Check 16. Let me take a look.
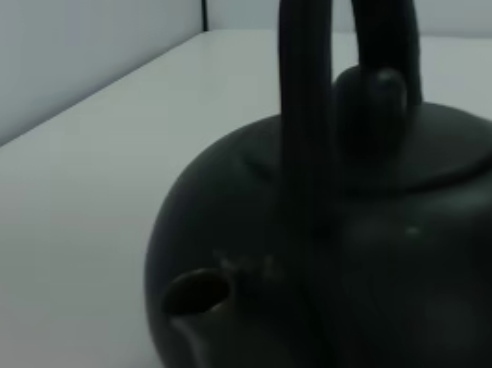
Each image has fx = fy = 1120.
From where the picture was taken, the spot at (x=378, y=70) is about 0.320 m away.
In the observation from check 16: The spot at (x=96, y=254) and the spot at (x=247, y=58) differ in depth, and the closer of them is the spot at (x=96, y=254).
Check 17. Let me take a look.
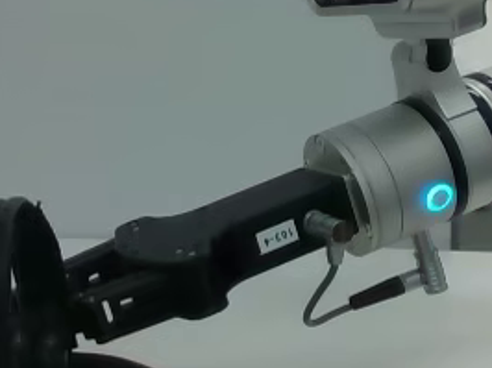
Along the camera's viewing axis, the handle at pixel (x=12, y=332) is 0.359 m out.
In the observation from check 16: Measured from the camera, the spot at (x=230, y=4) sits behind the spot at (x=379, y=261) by 0.552 m.
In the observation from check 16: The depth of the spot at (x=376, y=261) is 0.286 m.
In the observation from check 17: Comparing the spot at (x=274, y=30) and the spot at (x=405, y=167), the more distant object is the spot at (x=274, y=30).
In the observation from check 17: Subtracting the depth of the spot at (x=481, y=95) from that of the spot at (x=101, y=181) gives 0.362 m.
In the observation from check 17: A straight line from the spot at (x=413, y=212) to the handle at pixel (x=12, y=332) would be 0.198 m long.
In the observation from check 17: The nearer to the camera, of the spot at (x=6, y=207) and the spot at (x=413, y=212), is the spot at (x=6, y=207).
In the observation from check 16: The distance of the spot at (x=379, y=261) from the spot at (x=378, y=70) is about 0.062 m.
